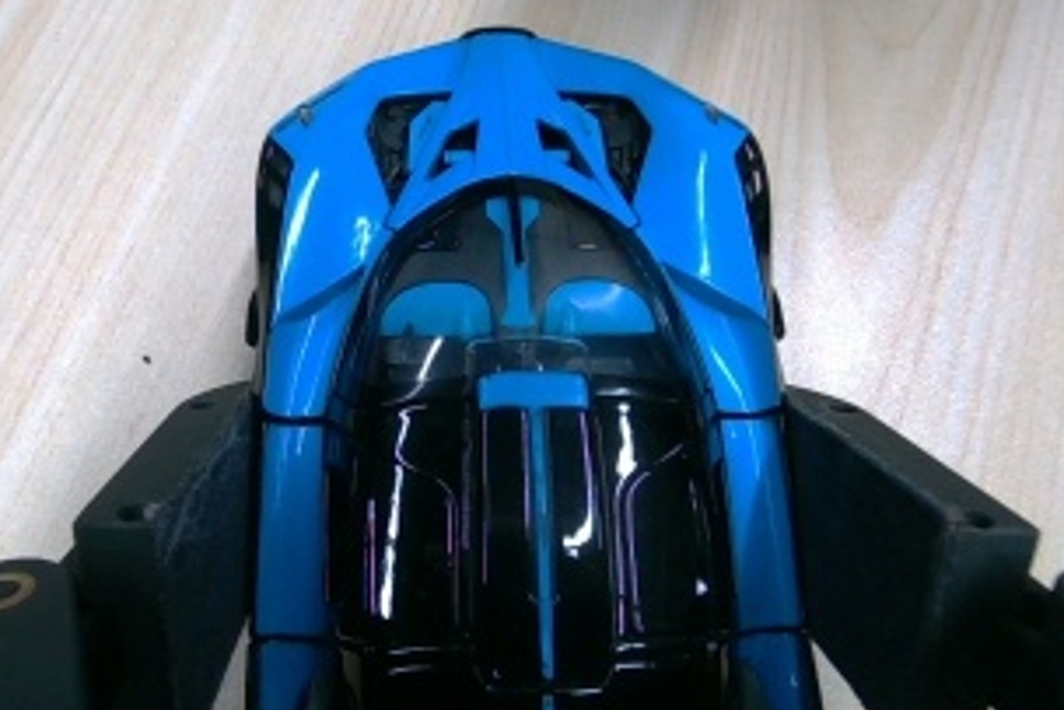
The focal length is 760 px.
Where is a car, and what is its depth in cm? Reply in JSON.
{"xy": [530, 638], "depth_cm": 6.7}
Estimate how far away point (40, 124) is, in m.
0.133
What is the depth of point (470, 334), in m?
0.082
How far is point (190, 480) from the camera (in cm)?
6.8
